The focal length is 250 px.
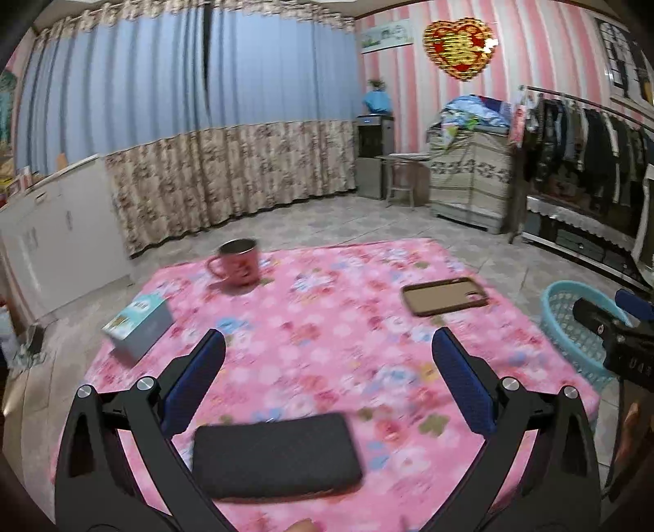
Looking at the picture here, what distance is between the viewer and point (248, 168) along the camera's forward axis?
2331mm

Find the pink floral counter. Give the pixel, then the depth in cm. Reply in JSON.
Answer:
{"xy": [327, 327], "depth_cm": 34.4}

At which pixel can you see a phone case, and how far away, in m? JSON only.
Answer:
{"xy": [446, 296], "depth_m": 0.387}

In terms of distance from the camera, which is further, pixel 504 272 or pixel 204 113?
pixel 204 113

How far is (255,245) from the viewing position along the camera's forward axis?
1.505 ft

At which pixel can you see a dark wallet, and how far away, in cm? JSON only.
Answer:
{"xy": [278, 454], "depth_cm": 16.5}

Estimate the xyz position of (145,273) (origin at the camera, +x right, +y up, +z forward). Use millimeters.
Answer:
(-1336, -97, 1510)

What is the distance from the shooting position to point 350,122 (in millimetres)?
2832

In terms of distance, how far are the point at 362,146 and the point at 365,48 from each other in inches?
57.21

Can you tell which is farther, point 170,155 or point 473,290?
point 170,155

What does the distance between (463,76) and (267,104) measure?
6.764 ft

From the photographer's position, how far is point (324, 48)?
2229 millimetres

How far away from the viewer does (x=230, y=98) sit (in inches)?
75.38

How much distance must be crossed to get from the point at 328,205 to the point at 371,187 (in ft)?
2.054

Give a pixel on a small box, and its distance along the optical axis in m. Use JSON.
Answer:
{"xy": [139, 327], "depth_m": 0.279}

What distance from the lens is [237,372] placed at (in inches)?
10.72

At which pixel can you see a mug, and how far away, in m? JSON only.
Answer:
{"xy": [237, 262], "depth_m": 0.422}

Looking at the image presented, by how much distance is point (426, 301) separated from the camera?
38.1cm

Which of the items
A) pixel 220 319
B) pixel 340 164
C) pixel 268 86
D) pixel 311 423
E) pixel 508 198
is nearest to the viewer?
pixel 311 423

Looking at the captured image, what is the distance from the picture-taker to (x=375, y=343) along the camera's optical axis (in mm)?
310

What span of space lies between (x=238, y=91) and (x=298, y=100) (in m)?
0.689

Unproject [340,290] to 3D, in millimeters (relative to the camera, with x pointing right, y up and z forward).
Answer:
(23, -51, 427)
